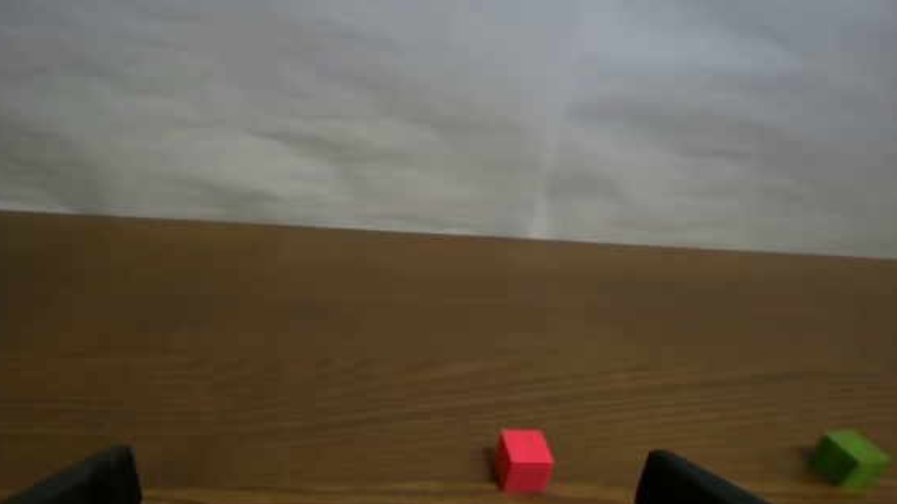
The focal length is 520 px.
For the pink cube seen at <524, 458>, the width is 3.4 centimeters.
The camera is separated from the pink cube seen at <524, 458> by 30.4 centimeters.
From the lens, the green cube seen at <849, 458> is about 33.8 centimeters away.
